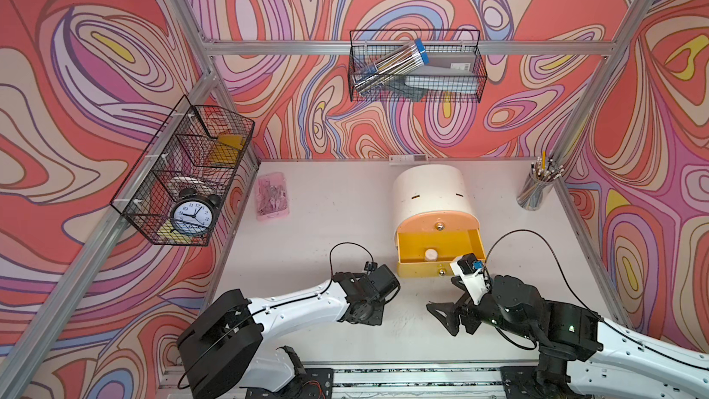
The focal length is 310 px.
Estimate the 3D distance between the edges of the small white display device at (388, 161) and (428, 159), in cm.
15.6
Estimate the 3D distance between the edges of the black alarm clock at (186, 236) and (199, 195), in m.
0.09
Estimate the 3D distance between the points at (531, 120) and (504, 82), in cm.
19.9
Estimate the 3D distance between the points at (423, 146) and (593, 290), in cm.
72.0
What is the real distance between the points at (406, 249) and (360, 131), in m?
0.50
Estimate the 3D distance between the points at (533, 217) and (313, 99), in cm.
84.8
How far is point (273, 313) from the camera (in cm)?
47.2
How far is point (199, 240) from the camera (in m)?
0.69
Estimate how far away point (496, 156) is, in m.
1.26
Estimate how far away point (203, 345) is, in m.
0.44
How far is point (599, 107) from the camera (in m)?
1.01
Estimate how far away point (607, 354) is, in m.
0.48
